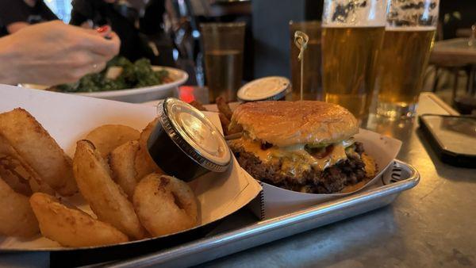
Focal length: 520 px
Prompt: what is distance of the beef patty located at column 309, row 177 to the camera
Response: 439 millimeters

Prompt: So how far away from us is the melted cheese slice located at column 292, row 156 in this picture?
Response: 439 millimeters

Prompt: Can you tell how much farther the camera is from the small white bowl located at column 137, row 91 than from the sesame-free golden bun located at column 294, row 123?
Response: 342 millimeters

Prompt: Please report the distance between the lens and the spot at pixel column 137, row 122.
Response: 516 millimeters

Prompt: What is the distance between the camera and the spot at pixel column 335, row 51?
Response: 678 millimeters

